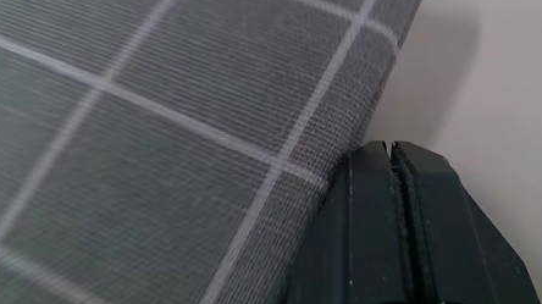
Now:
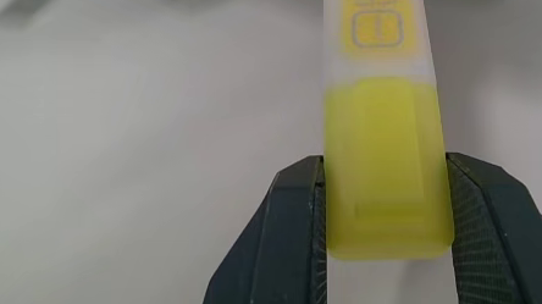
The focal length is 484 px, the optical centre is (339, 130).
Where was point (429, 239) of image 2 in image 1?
moved
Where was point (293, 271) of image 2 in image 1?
on the gripper
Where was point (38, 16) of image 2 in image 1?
out of view
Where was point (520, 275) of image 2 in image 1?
on the gripper
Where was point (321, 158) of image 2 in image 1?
on the gripper
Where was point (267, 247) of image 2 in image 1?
on the gripper
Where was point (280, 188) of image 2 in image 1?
on the gripper
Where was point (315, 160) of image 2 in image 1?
on the gripper
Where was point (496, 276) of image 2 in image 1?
on the gripper
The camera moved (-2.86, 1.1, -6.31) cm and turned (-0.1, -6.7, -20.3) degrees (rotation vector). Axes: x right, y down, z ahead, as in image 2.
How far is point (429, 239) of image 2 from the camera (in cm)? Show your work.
Same point in image 1: it moved, so can't triangulate
Depth by eye ≈ 8.6 cm
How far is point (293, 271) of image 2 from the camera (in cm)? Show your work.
Same point in image 1: it moves with the camera, so can't triangulate
Depth by eye ≈ 6.4 cm
